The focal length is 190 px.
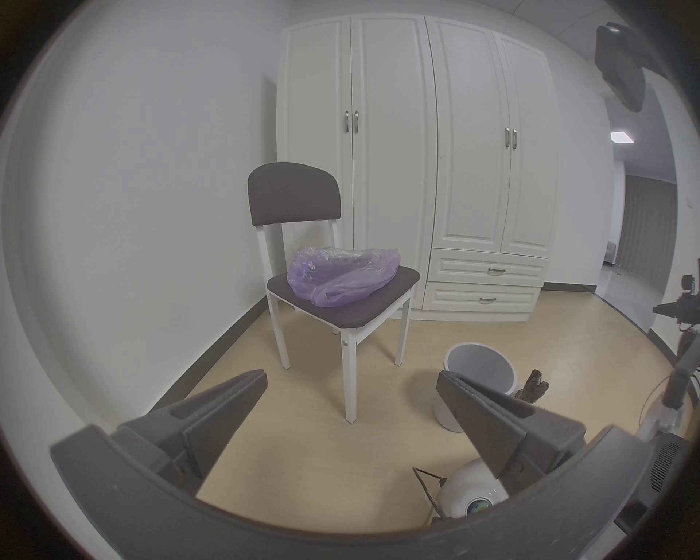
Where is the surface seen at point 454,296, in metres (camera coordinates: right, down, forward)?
(0.597, 0.086, 0.984)

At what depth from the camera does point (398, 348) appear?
0.746 m

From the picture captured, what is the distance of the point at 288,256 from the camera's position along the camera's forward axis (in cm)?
104.6

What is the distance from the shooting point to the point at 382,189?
0.833 meters

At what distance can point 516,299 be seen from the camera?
0.918 m

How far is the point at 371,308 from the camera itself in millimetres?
403

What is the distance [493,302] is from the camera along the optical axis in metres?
0.953

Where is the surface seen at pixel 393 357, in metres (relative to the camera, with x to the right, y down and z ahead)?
(0.207, 0.354, 0.821)

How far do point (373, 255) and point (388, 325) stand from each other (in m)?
0.573

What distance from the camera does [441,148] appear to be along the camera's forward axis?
0.708 m

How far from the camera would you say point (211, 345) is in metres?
0.742

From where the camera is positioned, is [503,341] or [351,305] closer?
[351,305]

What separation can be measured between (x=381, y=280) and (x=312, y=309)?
0.173 metres

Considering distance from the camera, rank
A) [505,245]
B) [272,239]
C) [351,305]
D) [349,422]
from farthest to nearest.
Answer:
1. [272,239]
2. [505,245]
3. [349,422]
4. [351,305]

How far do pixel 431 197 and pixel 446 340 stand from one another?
0.727 meters

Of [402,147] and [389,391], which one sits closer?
[389,391]

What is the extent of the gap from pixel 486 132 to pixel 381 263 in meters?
0.882

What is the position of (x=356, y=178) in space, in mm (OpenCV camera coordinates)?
(37, -489, 830)

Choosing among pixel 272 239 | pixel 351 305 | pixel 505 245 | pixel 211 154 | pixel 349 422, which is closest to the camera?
pixel 351 305

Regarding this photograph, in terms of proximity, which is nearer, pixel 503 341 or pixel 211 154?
pixel 211 154

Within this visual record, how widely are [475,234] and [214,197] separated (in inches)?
50.75

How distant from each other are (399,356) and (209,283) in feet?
2.981

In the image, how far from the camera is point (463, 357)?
55.7cm
